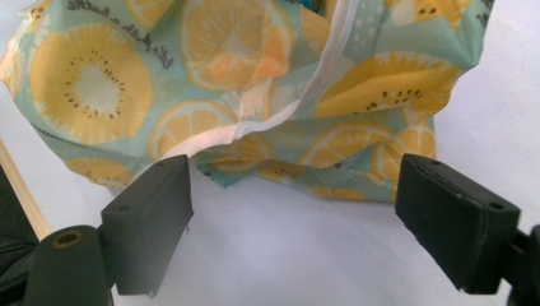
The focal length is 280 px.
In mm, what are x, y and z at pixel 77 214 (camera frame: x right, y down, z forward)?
(-133, 42, 190)

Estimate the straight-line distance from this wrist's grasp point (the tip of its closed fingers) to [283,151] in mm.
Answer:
10

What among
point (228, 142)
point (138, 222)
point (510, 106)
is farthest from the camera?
point (510, 106)

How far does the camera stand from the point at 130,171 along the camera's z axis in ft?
0.373

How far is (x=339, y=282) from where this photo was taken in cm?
15.6

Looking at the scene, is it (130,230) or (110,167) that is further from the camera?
(110,167)

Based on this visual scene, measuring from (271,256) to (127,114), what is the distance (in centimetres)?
11.1

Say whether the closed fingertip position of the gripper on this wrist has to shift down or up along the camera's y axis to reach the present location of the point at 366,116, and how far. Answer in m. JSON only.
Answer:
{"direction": "up", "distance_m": 0.023}

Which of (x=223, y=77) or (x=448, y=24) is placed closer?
(x=448, y=24)

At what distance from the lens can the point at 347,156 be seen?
11.7 centimetres

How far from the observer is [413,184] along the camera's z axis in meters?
0.090

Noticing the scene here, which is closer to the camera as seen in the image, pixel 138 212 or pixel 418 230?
pixel 138 212

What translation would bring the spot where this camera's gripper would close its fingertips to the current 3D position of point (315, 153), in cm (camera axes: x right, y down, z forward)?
(1.0, -0.8, 0.3)

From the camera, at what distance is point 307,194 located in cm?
17.4

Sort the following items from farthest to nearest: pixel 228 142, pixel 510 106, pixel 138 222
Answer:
pixel 510 106, pixel 228 142, pixel 138 222

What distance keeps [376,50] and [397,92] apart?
15mm

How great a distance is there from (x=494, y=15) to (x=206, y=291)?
266 millimetres

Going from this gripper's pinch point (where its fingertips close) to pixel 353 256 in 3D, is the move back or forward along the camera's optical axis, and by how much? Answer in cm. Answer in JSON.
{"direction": "forward", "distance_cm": 4.7}

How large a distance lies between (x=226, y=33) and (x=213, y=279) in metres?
0.137

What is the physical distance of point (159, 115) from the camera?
4.55 inches

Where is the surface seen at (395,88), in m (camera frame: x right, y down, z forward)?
(0.040, -0.020, 0.086)

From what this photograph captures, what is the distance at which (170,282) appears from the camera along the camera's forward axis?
6.64 inches

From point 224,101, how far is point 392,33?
65 mm

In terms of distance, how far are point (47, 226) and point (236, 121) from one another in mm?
177

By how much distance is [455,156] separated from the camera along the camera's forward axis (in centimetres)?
16.8

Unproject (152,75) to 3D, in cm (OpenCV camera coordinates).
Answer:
(-5.0, -3.3, 11.7)

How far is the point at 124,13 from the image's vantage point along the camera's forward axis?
10.3cm
